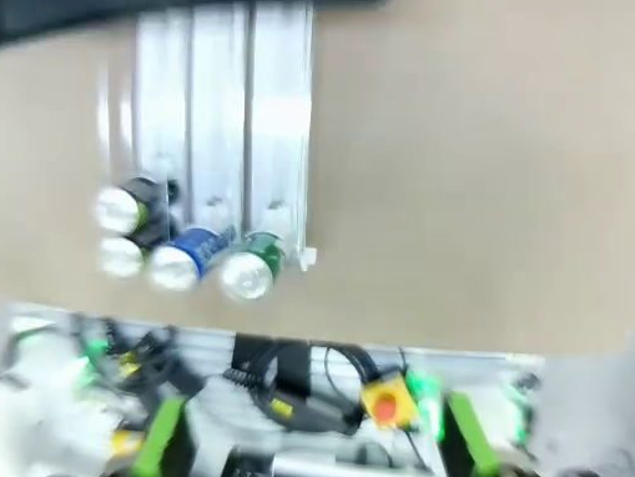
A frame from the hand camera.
Jaw opening for the blue can at (182, 262)? Reply in plain English.
Answer: About 1.9 inches, judging by the image.
Range to the blue can at (182, 262)? Reply in plain English.
Answer: 16.8 inches, roughly.
